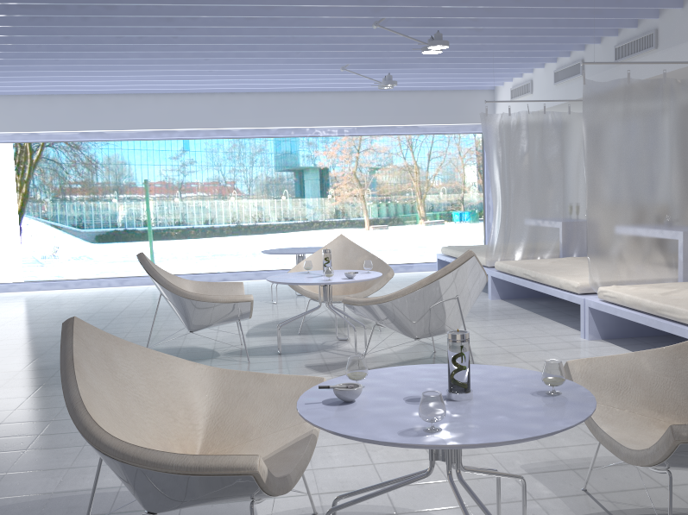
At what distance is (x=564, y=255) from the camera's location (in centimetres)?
776

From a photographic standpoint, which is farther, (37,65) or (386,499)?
(37,65)

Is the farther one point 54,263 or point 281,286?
point 54,263

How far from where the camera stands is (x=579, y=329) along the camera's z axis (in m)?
5.89

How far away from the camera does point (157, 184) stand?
1166cm

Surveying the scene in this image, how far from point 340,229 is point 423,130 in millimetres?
2353

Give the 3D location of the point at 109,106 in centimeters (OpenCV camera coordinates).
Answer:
(-295, -190, 978)

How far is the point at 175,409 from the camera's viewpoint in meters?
2.57

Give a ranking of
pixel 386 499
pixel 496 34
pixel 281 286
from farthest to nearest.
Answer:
pixel 281 286
pixel 496 34
pixel 386 499

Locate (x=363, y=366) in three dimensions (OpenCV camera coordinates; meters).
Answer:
(0.06, 0.32, 2.25)

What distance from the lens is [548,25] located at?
645cm

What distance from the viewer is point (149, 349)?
2623 millimetres

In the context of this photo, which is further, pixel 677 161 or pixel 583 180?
pixel 583 180

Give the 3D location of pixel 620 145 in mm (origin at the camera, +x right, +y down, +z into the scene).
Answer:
(1984, -806, 5438)

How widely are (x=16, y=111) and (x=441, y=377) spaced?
8.76m

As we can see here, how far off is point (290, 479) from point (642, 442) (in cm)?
112

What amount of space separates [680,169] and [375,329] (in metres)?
2.62

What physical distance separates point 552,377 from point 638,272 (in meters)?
3.82

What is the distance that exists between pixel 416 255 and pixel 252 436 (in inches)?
386

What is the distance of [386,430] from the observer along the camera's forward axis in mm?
1847

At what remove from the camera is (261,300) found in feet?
27.0

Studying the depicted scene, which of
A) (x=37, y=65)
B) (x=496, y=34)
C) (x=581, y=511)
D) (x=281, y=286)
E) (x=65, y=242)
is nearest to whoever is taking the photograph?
(x=581, y=511)

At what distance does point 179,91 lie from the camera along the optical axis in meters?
9.84
